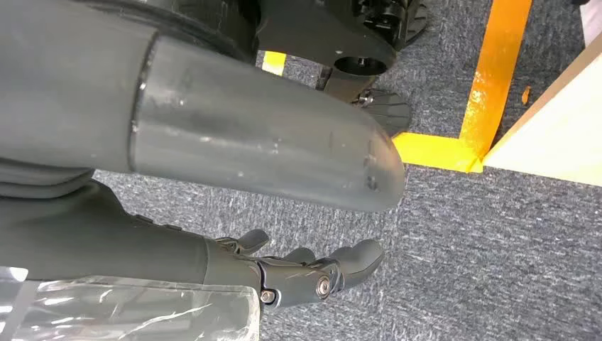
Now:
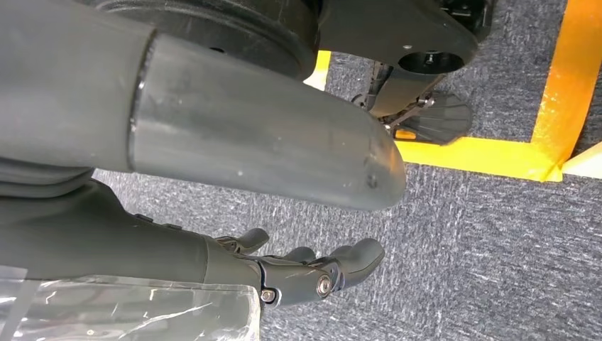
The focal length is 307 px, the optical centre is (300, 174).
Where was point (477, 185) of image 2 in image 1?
[415, 175]
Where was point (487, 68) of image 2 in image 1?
[425, 71]
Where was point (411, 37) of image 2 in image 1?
[340, 43]
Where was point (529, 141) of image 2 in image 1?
[457, 136]
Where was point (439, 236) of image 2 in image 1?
[382, 222]
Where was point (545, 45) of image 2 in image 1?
[471, 53]
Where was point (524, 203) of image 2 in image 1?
[452, 192]
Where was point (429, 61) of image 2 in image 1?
[361, 64]
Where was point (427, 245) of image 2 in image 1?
[371, 231]
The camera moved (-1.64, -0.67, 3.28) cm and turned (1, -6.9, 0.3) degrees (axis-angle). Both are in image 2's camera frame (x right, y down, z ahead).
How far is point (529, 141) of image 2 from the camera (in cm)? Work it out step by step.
In image 1: (457, 136)
Lens distortion: small
With the camera's turn undone = (457, 136) rotated by (-1, 6.9, -0.3) degrees = (506, 138)
Disparity in x = 506 - 529 = -23 px
Pixels from centre = 506 - 300 = 206 px
Depth = (focal length · move right - pixels from centre · move ahead) / disparity = (307 · (-1.64) - 206 · 3.28) / (-23) = (-503.48 - 675.68) / (-23) = -1179.16 / (-23) = 51.3 cm
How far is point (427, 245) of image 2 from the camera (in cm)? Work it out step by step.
In image 1: (371, 231)
Lens distortion: small
With the camera's turn undone = (371, 231) rotated by (-1, 6.9, -0.3) degrees = (412, 238)
Disparity in x = 412 - 427 = -15 px
Pixels from centre = 412 - 300 = 112 px
Depth = (focal length · move right - pixels from centre · move ahead) / disparity = (307 · (-1.64) - 112 · 3.28) / (-15) = (-503.48 - 367.36) / (-15) = -870.84 / (-15) = 58.1 cm
